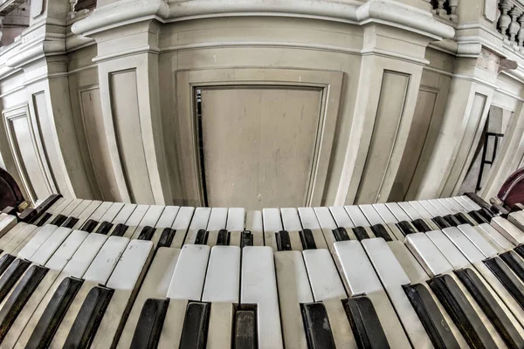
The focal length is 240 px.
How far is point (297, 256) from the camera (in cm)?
18.6
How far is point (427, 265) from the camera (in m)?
0.18
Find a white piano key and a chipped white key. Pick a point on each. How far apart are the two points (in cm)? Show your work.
White piano key: pixel (223, 275), depth ≈ 17.1 cm
Chipped white key: pixel (189, 273), depth ≈ 17.1 cm
Offset across the image ≈ 2.4 cm
Depth offset = 17.1 - 17.1 = 0.0 cm
Total distance = √(offset across the image² + depth offset²) = √(2.4² + 0.0²) = 2.4 cm
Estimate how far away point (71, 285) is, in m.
0.17
